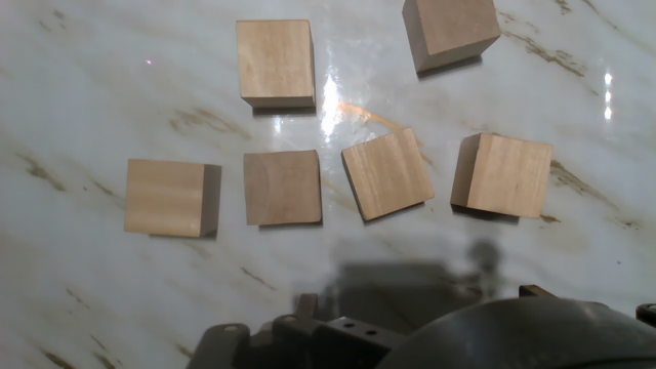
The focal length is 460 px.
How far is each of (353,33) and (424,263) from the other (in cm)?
22.2

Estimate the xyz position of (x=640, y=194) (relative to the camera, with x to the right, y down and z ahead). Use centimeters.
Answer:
(28.0, 0.7, 42.7)

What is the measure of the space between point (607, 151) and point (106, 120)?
1.509ft

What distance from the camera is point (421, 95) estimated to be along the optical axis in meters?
0.426

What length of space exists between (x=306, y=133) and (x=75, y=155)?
213 mm

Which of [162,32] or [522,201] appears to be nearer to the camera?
[522,201]

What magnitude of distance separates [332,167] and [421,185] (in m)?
0.093

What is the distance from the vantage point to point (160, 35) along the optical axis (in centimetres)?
42.5

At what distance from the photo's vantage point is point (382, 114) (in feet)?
1.398

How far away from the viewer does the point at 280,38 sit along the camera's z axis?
1.203ft

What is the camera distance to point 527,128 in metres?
0.426

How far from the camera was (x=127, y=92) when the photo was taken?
1.399ft

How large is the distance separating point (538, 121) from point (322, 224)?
0.220 metres

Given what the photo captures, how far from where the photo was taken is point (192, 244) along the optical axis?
429 mm

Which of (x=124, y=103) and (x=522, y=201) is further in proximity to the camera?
(x=124, y=103)

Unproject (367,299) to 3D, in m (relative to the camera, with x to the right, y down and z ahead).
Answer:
(0.030, 0.105, 0.428)

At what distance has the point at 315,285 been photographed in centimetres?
42.8

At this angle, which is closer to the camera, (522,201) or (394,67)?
(522,201)

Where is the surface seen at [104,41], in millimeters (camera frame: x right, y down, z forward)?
(-211, -132, 425)

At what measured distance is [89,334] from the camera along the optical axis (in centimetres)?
43.0

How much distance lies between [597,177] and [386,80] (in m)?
0.212
